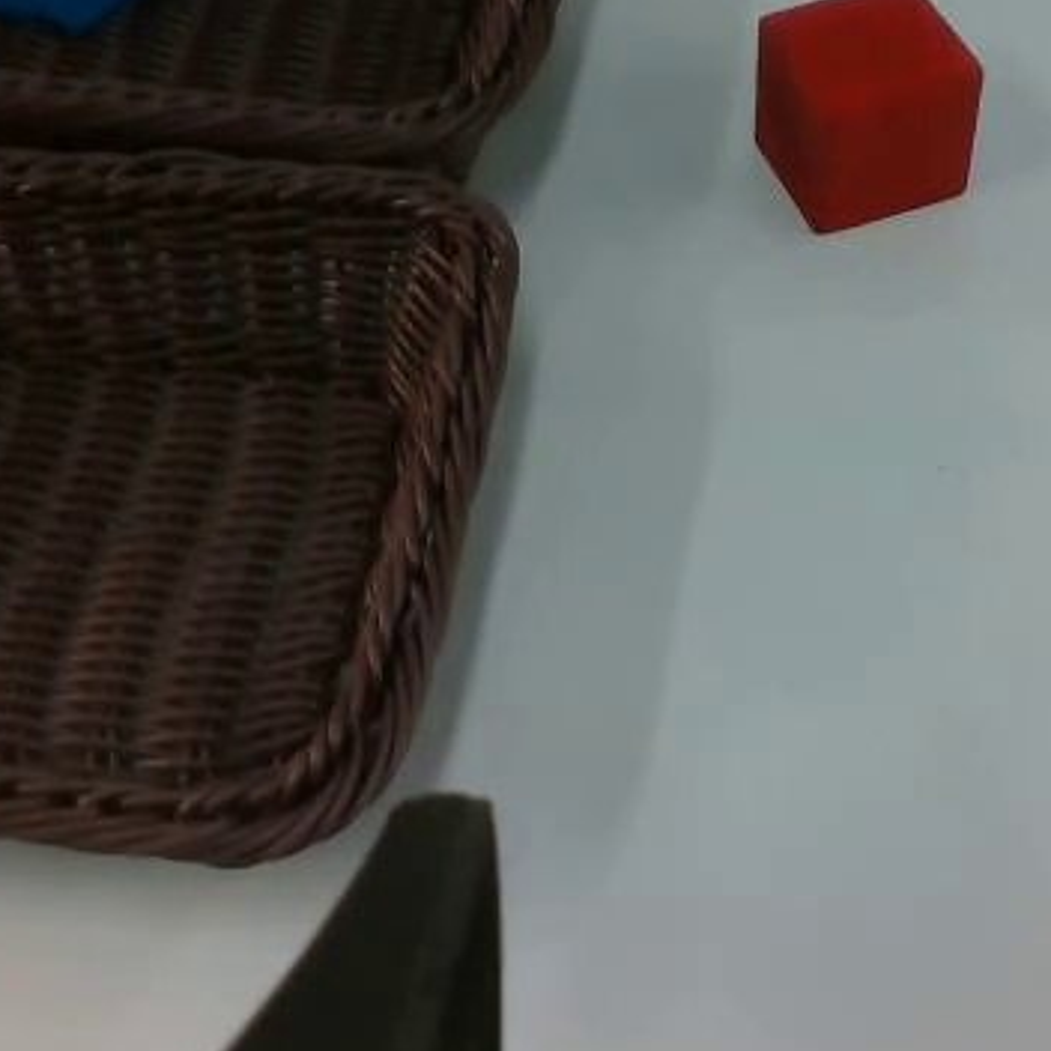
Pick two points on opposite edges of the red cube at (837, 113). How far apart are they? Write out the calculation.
Actual size ≈ 7.2 cm
Edges: (755, 135), (980, 75)
Apparent size = √((980 − 755)² + (135 − 75)²) = 233 px
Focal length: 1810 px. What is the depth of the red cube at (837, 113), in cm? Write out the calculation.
Depth = focal length × actual size / apparent size = 1810 × 7.2 / 233 = 55.9 cm
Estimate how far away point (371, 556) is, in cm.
45.6
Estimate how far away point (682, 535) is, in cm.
47.2
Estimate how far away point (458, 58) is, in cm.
57.5
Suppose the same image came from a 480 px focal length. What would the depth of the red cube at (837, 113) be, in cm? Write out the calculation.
Depth = focal length × actual size / apparent size = 480 × 7.2 / 233 = 14.8 cm
